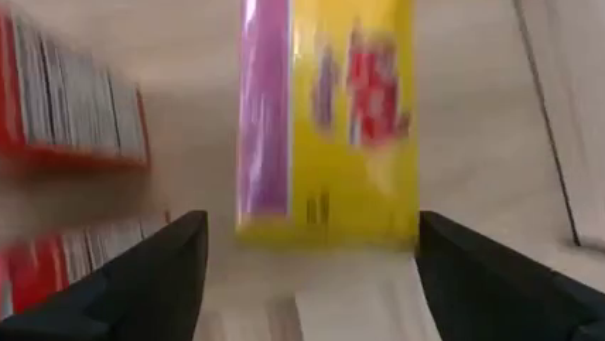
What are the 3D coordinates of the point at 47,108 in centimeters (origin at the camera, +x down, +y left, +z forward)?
(-1.9, 8.0, 13.7)

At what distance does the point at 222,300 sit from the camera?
0.729 feet

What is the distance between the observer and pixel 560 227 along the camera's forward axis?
22.2 centimetres

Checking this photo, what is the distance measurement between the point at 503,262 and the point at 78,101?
0.143 metres

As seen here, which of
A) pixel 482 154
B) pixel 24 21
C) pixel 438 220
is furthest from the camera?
pixel 482 154

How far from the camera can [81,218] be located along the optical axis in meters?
0.226

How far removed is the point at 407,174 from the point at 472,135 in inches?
5.31

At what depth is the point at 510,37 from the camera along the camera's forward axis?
22.7 cm

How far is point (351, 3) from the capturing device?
4.21 inches

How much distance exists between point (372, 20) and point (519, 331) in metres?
0.071

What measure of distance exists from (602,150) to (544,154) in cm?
7.2

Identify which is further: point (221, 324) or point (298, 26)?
point (221, 324)

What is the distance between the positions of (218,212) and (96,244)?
85 millimetres

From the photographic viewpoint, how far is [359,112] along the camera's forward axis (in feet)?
0.342

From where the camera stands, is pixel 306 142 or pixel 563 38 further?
pixel 563 38

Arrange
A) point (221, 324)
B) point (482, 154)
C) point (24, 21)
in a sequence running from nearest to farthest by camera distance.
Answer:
point (24, 21) → point (482, 154) → point (221, 324)

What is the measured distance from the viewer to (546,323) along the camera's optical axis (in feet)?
0.215

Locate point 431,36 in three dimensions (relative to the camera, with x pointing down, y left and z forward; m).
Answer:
(-0.067, -0.064, 0.228)

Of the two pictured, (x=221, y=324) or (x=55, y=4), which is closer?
(x=55, y=4)

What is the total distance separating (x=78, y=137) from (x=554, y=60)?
25.9 centimetres

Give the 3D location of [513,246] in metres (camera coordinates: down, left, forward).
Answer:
(0.036, -0.099, 0.222)

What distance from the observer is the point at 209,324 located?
0.877 ft

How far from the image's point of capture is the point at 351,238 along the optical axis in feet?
0.338
